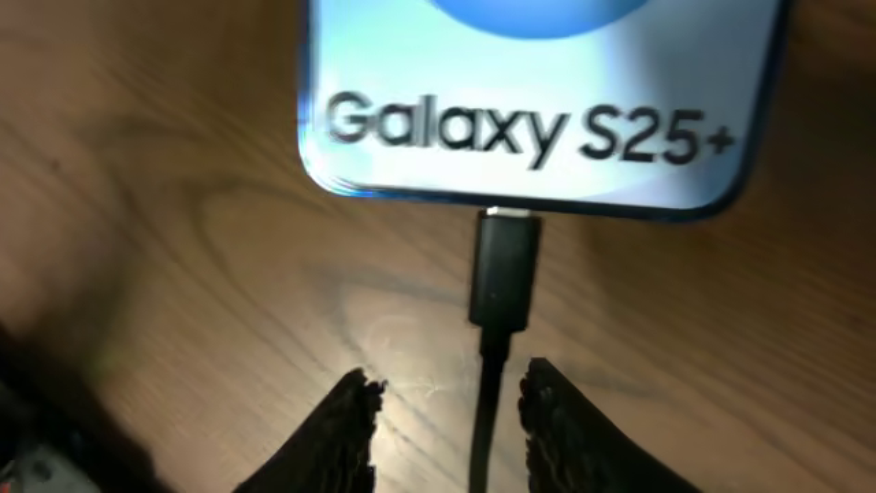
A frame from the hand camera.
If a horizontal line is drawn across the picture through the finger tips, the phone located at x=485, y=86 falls above it.
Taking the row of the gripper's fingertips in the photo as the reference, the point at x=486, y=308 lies above it.
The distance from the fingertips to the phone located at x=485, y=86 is 2.6 inches.
